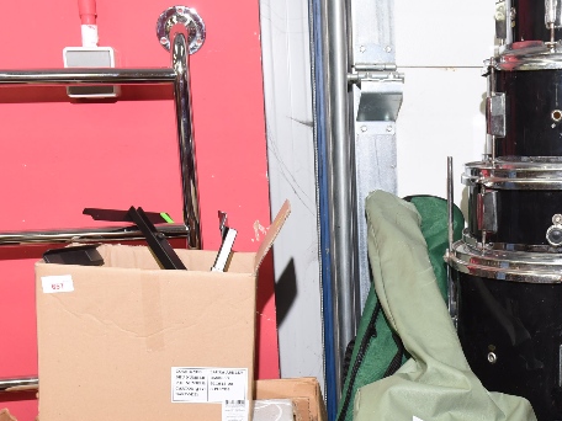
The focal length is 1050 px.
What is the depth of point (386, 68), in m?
1.938
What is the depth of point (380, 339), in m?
1.750
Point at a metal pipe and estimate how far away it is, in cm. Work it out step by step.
Location: (186, 136)
Opposite edges: (176, 25), (194, 249)
Size in the image = sqrt((194 - 176)^2 + (249 - 25)^2) = 225 px
True size: about 38.3 cm
Depth = focal length * true size / size in the image = 1050 * 38.3 / 225 = 178.7 cm
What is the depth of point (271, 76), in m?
1.926
